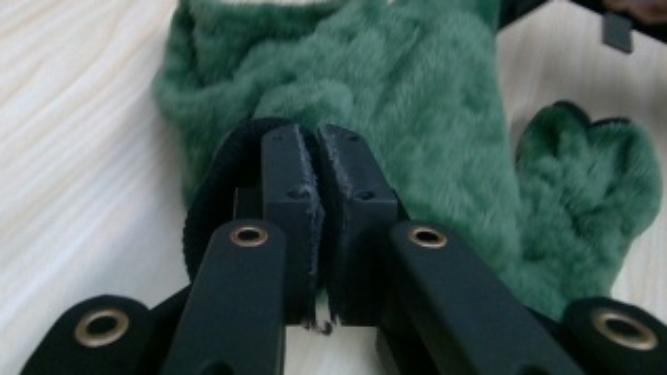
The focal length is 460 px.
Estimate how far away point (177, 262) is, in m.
0.184
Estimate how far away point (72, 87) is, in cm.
22.7
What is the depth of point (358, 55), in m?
0.165
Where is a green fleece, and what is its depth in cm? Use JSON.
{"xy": [373, 66], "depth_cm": 16.3}
